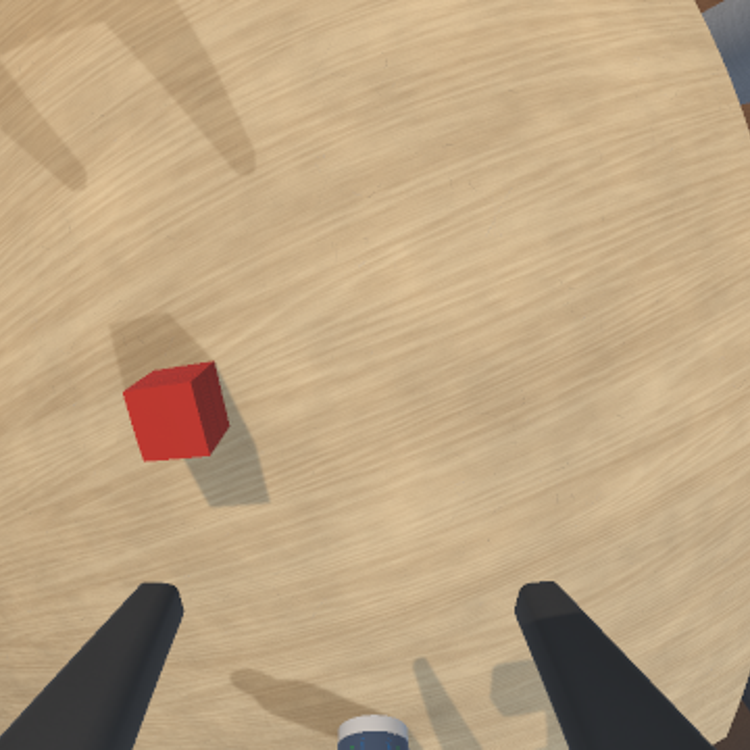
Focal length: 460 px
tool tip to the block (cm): 12.4
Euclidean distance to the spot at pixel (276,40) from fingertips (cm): 21.2
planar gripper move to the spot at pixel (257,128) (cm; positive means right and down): (-3.9, -11.8)
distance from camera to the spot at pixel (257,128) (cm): 17.7
